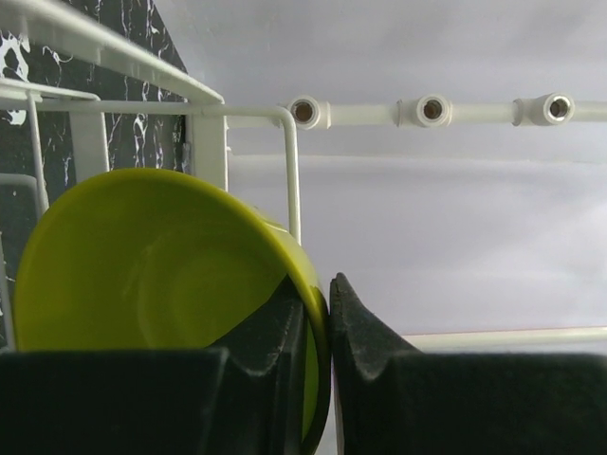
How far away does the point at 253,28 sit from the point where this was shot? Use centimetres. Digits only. 48.3
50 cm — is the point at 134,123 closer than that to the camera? yes
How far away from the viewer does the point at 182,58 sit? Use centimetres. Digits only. 52.7
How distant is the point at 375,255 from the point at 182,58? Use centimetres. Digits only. 48.6
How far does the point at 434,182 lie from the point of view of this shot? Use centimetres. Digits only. 83.6
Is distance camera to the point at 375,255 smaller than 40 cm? no
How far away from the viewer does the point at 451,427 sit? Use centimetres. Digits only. 2.9
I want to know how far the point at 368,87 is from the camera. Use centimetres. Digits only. 61.2
